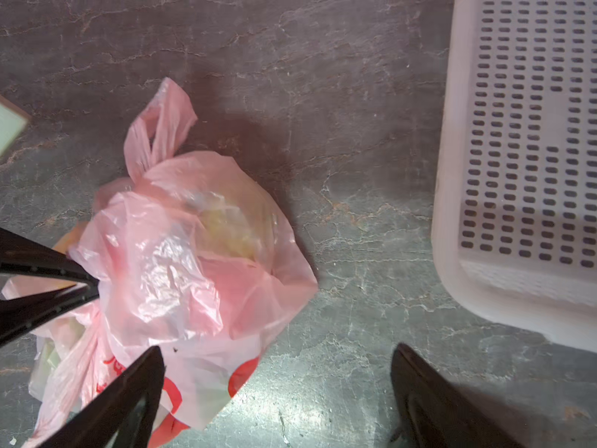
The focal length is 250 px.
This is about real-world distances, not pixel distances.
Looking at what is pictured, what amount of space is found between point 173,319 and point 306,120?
0.230 m

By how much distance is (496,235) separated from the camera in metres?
0.257

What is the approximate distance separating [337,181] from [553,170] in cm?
20.0

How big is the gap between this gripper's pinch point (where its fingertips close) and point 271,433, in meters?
0.219

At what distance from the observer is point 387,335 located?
258 mm

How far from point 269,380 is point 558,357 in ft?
0.860

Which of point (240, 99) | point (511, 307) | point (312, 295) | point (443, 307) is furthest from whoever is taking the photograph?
point (240, 99)

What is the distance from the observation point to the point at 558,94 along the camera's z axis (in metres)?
0.267

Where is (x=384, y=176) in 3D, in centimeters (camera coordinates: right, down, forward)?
(8.9, -4.7, 27.4)

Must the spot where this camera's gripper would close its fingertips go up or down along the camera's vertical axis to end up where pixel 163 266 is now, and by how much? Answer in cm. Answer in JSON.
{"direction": "up", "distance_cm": 2.2}

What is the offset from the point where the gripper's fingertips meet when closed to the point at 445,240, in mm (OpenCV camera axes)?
(99, -39, 68)

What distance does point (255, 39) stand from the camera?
0.987 ft

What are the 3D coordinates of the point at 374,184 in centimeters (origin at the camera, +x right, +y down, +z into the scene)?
(7.9, -3.9, 27.4)

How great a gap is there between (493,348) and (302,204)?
0.712 ft

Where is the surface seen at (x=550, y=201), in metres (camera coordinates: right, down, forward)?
(0.235, -0.020, 0.260)

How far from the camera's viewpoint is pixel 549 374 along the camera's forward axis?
0.248m

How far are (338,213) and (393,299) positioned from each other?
97 millimetres

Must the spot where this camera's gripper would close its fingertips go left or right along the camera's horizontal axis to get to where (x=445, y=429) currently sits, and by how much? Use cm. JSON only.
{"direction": "right", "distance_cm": 5.0}

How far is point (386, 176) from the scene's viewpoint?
0.898 ft

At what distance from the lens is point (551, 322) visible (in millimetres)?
154

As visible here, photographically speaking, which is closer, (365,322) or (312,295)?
(312,295)

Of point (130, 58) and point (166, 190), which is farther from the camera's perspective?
point (130, 58)

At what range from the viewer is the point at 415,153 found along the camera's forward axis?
0.275 m

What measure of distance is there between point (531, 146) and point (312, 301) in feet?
0.848

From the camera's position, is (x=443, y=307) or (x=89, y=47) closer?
(x=443, y=307)

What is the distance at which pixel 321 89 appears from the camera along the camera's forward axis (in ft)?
0.946

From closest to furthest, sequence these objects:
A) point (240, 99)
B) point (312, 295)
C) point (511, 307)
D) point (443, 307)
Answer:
1. point (511, 307)
2. point (312, 295)
3. point (443, 307)
4. point (240, 99)
